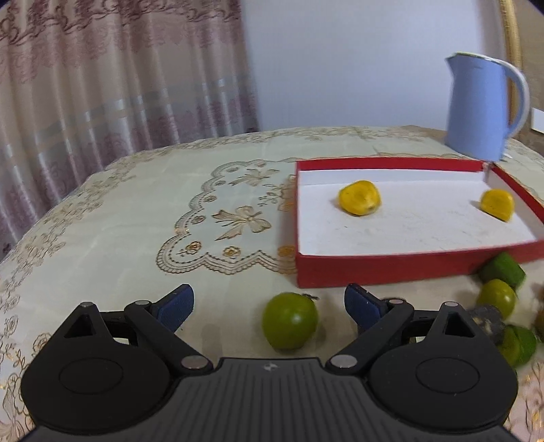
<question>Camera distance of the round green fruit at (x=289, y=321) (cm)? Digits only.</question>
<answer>14.0</answer>
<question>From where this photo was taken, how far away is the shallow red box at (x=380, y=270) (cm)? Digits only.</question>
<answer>17.2</answer>
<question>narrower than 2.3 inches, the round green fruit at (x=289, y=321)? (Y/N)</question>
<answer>Y.</answer>
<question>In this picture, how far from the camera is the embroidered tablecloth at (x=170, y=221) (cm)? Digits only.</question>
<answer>30.4</answer>
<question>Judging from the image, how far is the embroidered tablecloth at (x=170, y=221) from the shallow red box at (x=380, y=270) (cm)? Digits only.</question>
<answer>24.8</answer>
